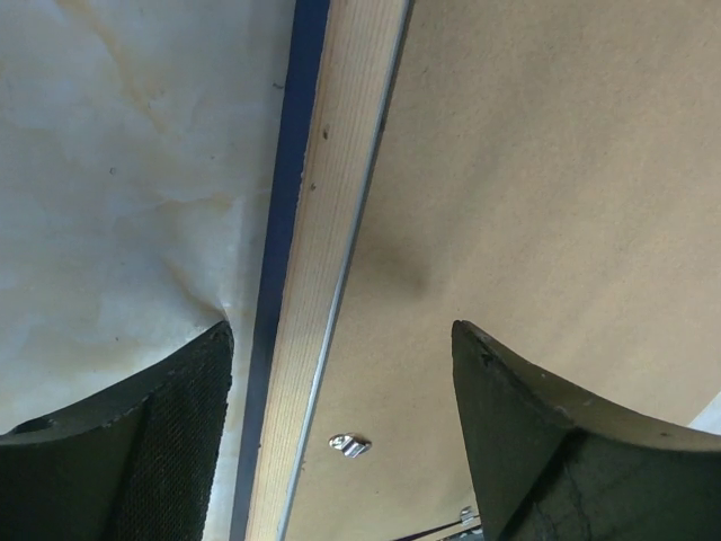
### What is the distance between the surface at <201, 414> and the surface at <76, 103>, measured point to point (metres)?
0.072 metres

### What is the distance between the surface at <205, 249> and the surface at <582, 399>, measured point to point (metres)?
0.094 metres

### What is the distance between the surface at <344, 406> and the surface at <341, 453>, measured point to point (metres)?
0.032 metres

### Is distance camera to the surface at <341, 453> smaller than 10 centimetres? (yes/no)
No

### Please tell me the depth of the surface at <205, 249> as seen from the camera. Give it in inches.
5.0 inches

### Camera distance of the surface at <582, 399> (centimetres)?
8.9 centimetres

